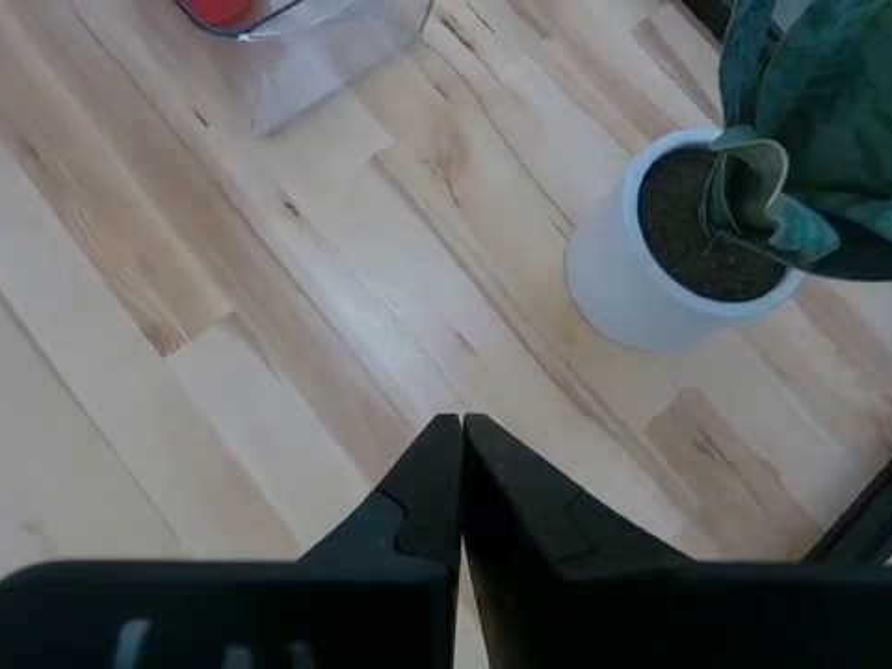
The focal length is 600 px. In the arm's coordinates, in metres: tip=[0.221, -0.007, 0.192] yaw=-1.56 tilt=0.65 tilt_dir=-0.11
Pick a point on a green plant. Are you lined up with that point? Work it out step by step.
Green plant: pixel (852, 186)
Where the gripper would land, going straight down: (392, 490)
Gap right in the picture ≈ 0.143 m
Gap up in the picture ≈ 0.091 m
Picture right, in the arm's axes = (cos(yaw), sin(yaw)) = (cos(-1.56), sin(-1.56)) = (0.011, -1.000)
Picture up, in the arm's axes = (-sin(yaw), cos(yaw)) = (1.000, 0.011)
Move = gap right × picture right + gap up × picture up = 0.143 × (0.011, -1.000) + 0.091 × (1.000, 0.011) = (0.093, -0.142) m
Goal = tip + move = (0.221, -0.007) + (0.093, -0.142) = (0.314, -0.149) m
Length of the move = √(0.093² + (-0.142)²) = 0.170 m
Lined up (within 0.02 m)? 0.170 ≥ 0.02, so no
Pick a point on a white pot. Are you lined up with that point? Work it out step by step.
White pot: pixel (649, 314)
Where the gripper would land, going straight down: (392, 490)
Gap right in the picture ≈ 0.124 m
Gap up in the picture ≈ 0.082 m
Picture right, in the arm's axes = (cos(yaw), sin(yaw)) = (cos(-1.56), sin(-1.56)) = (0.011, -1.000)
Picture up, in the arm's axes = (-sin(yaw), cos(yaw)) = (1.000, 0.011)
Move = gap right × picture right + gap up × picture up = 0.124 × (0.011, -1.000) + 0.082 × (1.000, 0.011) = (0.083, -0.123) m
Goal = tip + move = (0.221, -0.007) + (0.083, -0.123) = (0.304, -0.130) m
Length of the move = √(0.083² + (-0.123)²) = 0.148 m
Lined up (within 0.02 m)? 0.148 ≥ 0.02, so no
